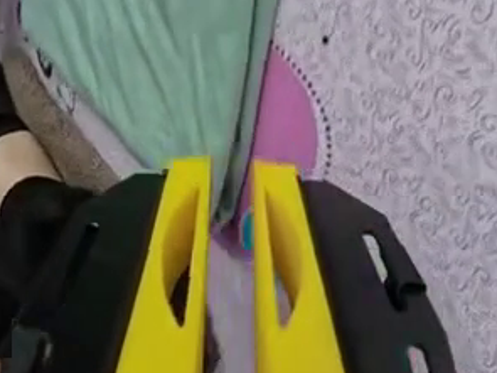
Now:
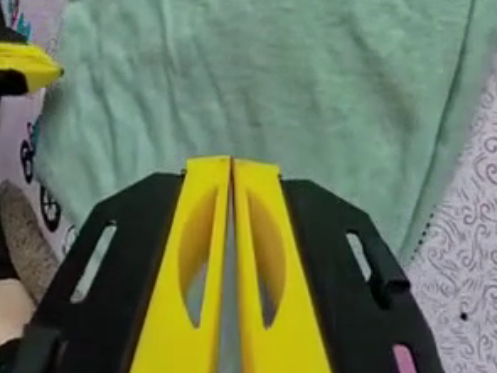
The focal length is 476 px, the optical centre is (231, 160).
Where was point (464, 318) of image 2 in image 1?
[325, 42]
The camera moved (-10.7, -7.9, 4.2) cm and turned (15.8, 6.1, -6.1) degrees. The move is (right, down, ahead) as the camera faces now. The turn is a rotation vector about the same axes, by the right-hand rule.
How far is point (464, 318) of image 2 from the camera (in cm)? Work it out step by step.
In image 1: (325, 42)
Lens distortion: too large to triangulate
Depth by eye ≈ 24.9 cm
